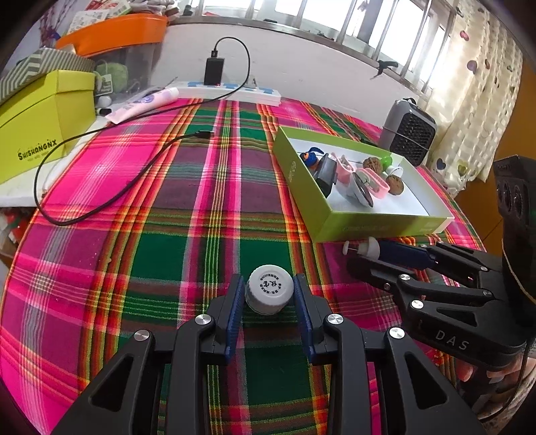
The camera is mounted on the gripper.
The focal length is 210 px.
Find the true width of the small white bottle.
2.6 centimeters
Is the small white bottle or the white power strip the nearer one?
The small white bottle
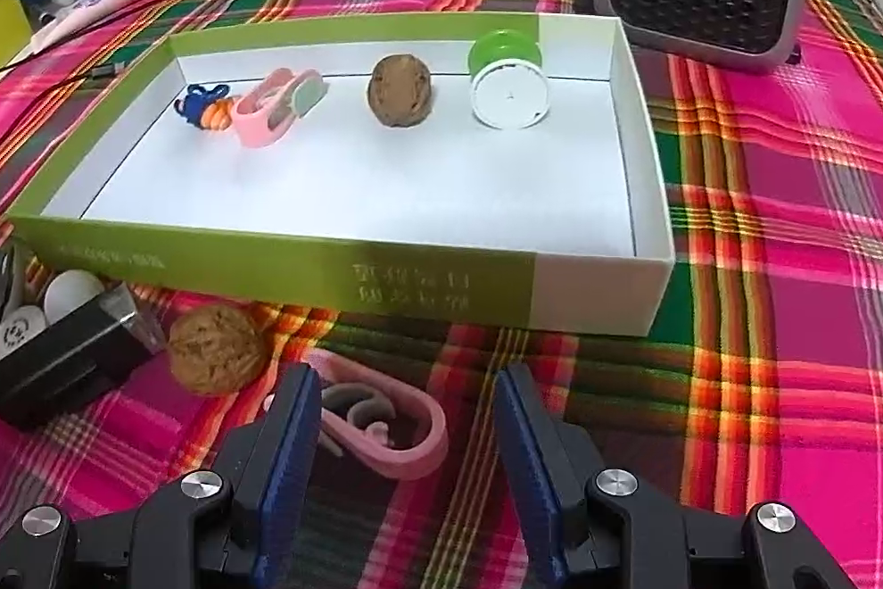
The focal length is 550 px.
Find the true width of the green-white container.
3.0 centimeters
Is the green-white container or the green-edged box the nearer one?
The green-edged box
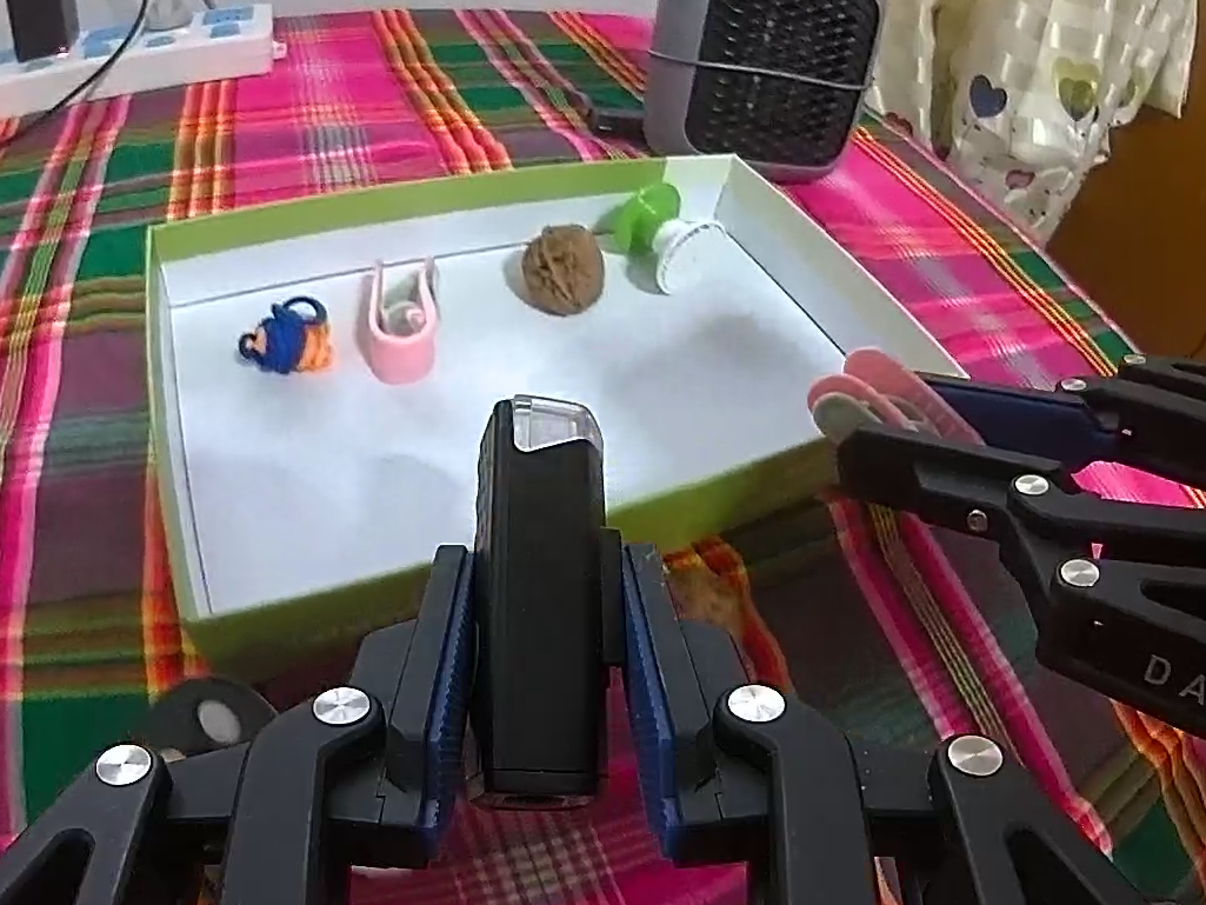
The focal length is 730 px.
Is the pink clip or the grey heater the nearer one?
The pink clip
